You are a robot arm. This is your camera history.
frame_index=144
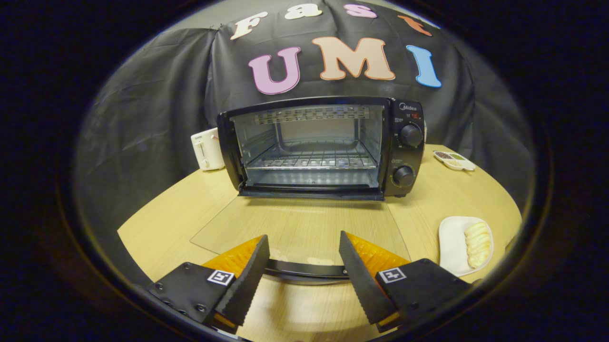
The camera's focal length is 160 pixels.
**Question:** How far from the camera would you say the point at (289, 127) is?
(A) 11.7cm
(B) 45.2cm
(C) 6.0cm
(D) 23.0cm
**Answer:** B

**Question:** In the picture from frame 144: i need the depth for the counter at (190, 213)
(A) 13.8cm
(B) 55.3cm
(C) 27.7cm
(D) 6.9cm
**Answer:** C

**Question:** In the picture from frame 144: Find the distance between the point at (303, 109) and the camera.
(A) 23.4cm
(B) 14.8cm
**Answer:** A

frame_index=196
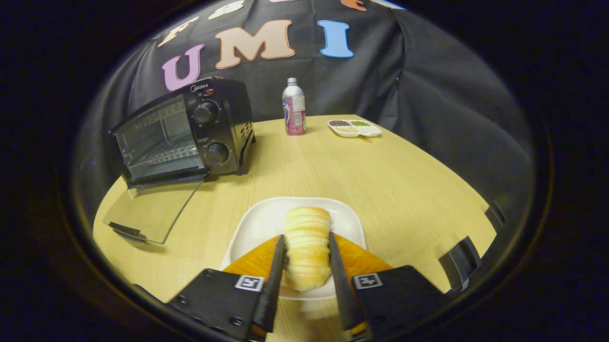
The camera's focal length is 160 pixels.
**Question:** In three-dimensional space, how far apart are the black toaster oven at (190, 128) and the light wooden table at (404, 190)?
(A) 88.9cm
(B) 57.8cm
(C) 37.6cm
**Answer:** C

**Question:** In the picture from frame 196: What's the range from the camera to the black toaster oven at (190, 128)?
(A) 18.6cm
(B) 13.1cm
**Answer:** A

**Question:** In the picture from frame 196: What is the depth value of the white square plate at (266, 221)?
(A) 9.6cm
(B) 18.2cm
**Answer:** B

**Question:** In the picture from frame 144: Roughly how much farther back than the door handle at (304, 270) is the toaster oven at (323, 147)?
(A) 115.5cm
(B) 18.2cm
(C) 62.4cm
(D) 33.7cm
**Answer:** D

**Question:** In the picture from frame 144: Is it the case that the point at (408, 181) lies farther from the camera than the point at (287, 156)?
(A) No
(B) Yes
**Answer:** A

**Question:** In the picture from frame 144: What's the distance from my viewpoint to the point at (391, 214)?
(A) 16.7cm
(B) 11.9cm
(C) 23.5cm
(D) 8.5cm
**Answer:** C

